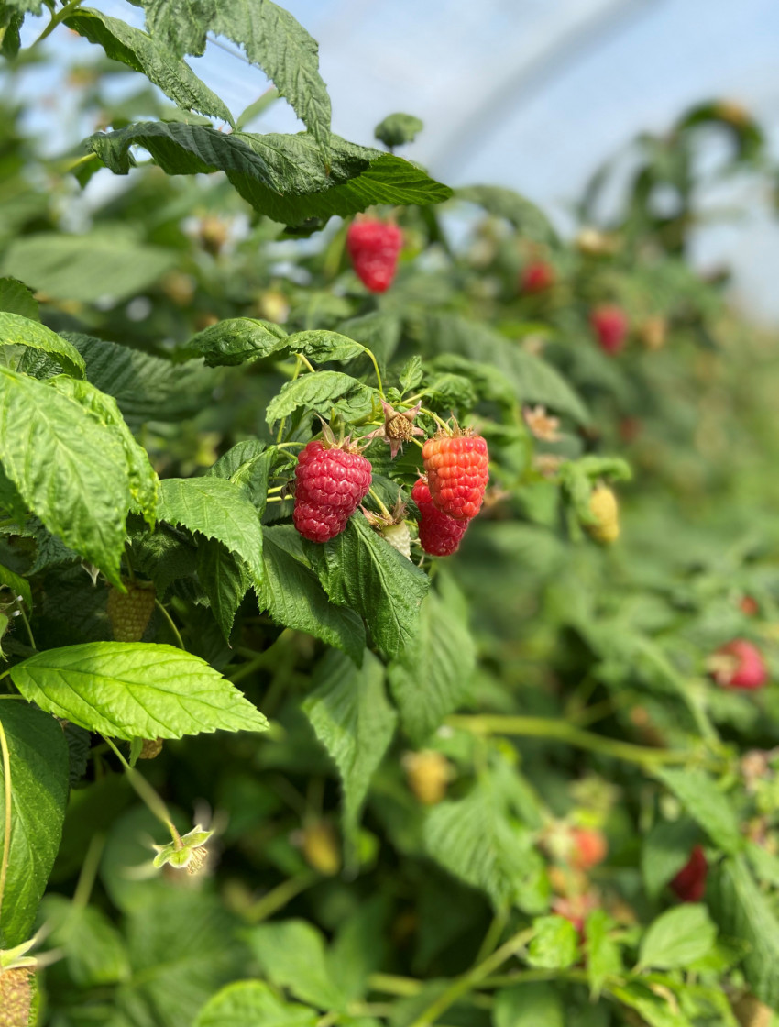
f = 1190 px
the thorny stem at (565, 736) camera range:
51.3 centimetres
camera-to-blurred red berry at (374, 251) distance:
40.3 centimetres
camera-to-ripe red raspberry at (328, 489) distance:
27.2 centimetres
